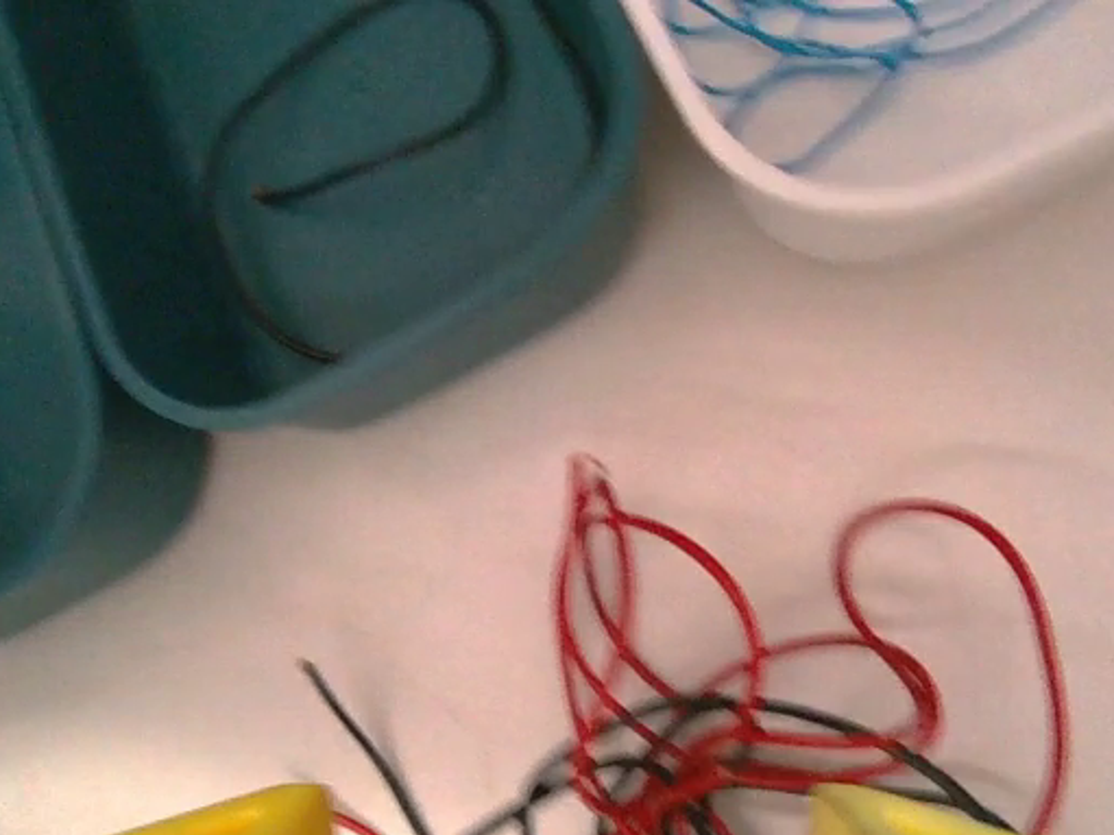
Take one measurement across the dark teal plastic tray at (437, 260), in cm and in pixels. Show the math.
True size ~ 16.5 cm
Edge pixels: (57, 213), (631, 213)
Size in the image = 631 - 57 = 574 px
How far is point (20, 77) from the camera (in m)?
0.251
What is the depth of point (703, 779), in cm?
23.0
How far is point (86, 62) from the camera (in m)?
0.285
